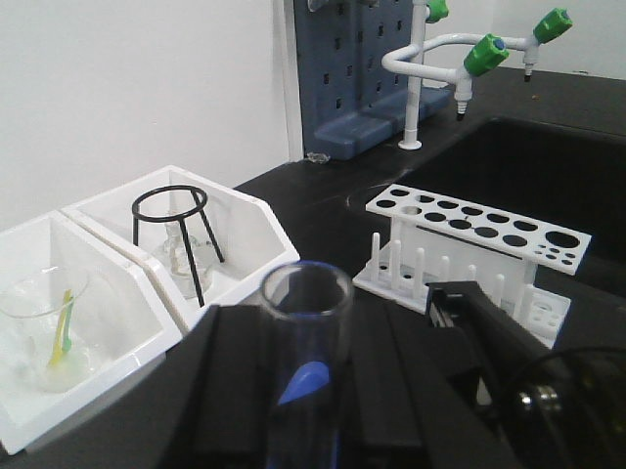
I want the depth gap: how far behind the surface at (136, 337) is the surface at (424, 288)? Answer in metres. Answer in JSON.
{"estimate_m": 0.083}
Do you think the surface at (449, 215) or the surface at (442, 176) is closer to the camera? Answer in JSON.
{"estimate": "surface at (449, 215)"}
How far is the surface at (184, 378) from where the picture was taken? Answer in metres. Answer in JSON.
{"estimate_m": 0.083}
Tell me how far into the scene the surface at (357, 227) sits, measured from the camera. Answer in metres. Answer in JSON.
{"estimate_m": 0.707}
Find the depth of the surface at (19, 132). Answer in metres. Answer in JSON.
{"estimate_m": 0.567}
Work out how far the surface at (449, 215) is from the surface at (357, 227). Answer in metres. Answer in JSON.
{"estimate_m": 0.190}
